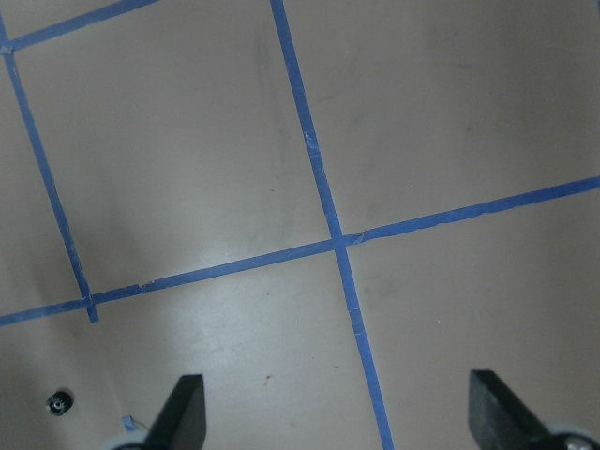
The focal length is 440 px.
The surface at (17,135) has a depth from the camera of 40 cm.
The camera is separated from the surface at (477,16) by 33 cm.
Looking through the camera, the surface at (502,256) is about 36 cm away.
The z-distance from the camera to the surface at (371,108) is 36 cm.
The segment joining the surface at (583,378) and the surface at (524,382) has a length of 5 cm.
